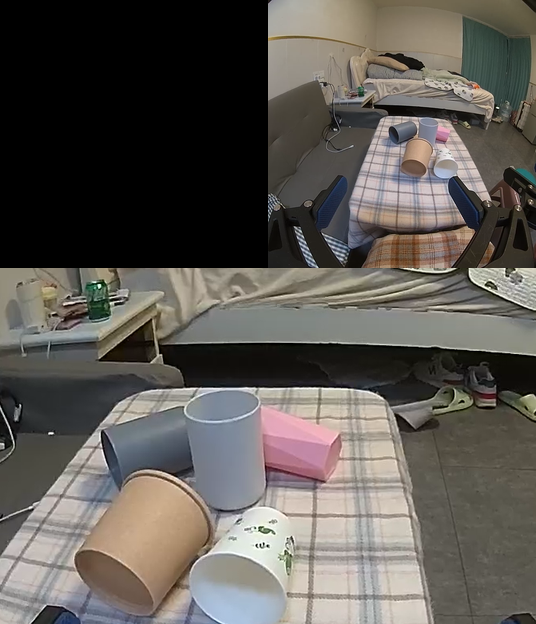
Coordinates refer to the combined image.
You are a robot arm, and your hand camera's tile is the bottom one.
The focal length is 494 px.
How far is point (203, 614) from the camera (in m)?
0.368
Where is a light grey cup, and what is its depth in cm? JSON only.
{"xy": [224, 449], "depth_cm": 43.9}
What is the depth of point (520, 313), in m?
1.509
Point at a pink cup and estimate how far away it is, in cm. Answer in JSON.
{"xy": [299, 442], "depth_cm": 49.9}
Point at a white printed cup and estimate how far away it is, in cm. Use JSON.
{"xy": [246, 569], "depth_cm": 33.1}
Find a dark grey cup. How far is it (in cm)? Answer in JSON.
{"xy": [146, 442], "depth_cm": 49.2}
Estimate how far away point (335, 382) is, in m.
1.957
